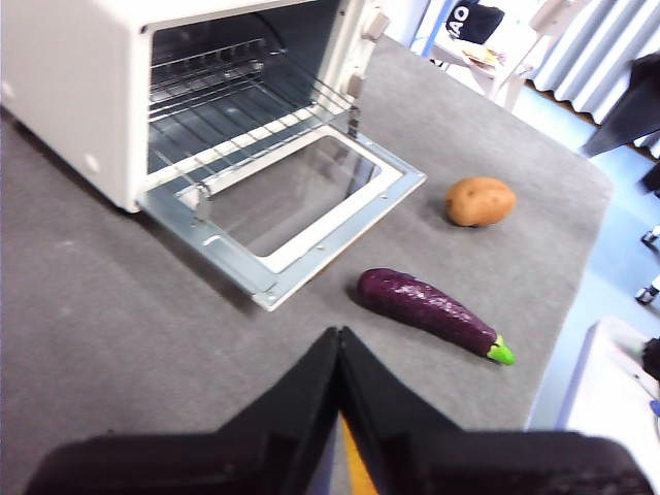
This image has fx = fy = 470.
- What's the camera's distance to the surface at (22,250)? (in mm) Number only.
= 392
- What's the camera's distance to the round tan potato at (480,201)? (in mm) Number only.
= 572
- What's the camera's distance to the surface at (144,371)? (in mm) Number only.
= 357
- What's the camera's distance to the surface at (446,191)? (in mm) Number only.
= 648
